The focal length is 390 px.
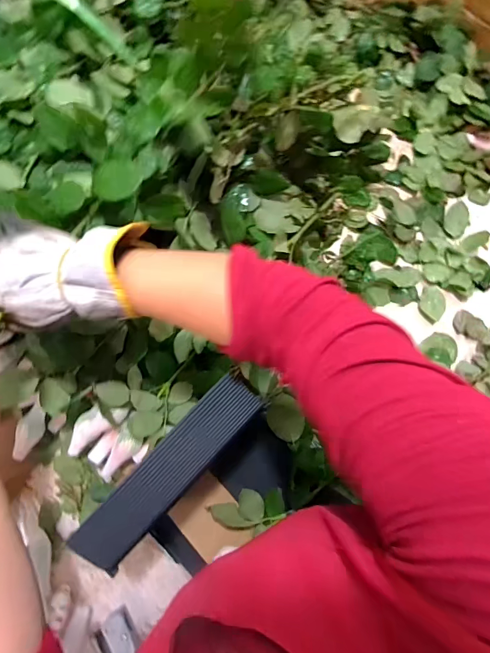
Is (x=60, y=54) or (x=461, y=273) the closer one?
(x=60, y=54)

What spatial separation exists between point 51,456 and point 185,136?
49.1 centimetres

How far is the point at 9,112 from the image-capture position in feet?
1.794

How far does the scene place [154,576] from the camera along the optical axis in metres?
0.534

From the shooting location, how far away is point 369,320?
27.7 cm

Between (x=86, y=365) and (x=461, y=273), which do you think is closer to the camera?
(x=86, y=365)

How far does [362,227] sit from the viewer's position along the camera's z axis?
68.8cm

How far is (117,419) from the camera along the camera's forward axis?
516mm

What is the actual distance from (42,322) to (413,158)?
71.1 centimetres

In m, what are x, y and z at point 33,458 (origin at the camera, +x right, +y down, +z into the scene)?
(-0.315, 0.197, 0.578)

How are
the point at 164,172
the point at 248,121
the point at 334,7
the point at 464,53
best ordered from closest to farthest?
the point at 164,172
the point at 248,121
the point at 464,53
the point at 334,7

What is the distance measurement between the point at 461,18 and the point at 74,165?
30.35 inches

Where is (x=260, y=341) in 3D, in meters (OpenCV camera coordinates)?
(0.012, 0.012, 0.309)

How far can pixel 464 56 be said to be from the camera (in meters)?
0.751

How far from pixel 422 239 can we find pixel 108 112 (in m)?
0.564

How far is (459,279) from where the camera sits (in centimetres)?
66.2

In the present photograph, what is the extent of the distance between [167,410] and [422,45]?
841 millimetres

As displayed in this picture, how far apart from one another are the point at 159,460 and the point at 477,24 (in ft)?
3.102

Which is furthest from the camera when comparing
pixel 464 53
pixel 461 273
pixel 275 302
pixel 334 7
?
pixel 334 7

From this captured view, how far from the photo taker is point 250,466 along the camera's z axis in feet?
1.799

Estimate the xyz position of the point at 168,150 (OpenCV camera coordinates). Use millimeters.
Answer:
(-99, -229, 503)

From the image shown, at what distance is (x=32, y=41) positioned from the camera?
21.95 inches
